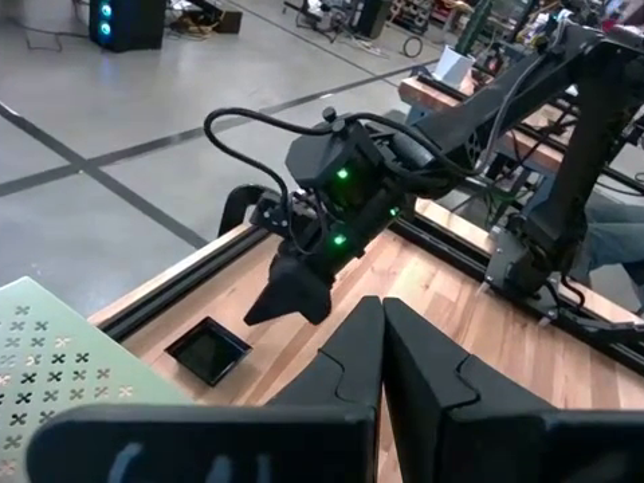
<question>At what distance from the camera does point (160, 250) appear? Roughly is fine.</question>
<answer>Depth: 6 feet.</answer>
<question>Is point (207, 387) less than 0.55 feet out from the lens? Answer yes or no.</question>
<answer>No</answer>
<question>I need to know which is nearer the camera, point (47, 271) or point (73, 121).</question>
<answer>Point (47, 271) is nearer the lens.</answer>
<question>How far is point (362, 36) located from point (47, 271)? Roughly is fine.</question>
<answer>roughly 18 feet</answer>
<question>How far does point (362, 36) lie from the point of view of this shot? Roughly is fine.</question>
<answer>Maybe 19 feet.</answer>
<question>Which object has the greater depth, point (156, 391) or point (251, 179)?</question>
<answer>The farther one is point (251, 179).</answer>
